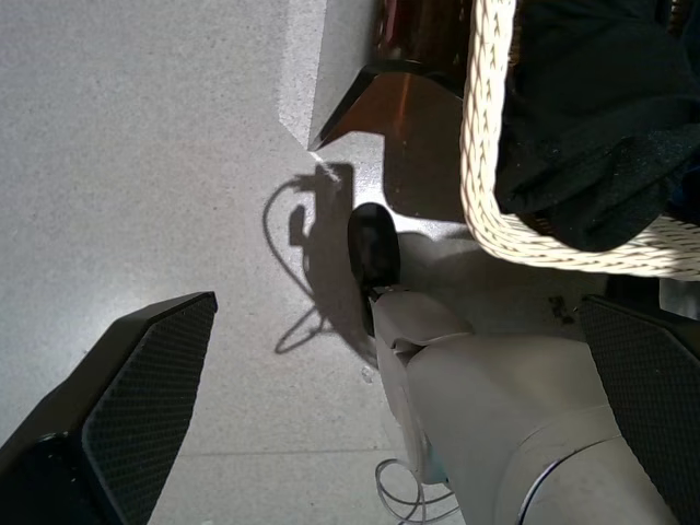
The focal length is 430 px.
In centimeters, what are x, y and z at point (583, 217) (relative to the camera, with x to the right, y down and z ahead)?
(12.3, -2.7, 22.1)

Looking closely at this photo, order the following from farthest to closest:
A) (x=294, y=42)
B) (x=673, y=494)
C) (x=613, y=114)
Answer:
(x=294, y=42), (x=613, y=114), (x=673, y=494)

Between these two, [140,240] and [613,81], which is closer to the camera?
[613,81]

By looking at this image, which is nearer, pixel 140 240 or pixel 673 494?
pixel 673 494

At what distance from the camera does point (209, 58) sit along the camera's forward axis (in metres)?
0.570

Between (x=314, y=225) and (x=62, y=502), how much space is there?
0.541 metres

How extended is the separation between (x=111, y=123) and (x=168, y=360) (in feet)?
2.002

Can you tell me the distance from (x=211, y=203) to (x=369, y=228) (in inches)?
8.68

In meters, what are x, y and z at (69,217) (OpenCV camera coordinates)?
(-0.388, -0.072, 0.593)

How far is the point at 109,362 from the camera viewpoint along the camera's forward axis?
0.239 feet

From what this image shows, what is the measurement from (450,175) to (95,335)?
1.805 ft

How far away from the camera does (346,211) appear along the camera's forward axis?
1.941ft

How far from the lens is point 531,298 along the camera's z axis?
61.0 centimetres

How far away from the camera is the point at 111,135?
58.1 cm

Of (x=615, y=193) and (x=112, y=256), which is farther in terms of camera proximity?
(x=112, y=256)

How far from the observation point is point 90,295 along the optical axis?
60.5cm

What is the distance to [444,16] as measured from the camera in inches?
9.15

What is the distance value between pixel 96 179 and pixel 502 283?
58.5 cm

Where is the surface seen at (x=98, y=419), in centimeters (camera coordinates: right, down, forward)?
(-3.8, 2.3, 6.5)

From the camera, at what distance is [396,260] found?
0.571 m

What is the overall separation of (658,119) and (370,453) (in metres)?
0.551

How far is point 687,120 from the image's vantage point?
0.680 feet

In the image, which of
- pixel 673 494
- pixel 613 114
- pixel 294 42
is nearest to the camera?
pixel 673 494
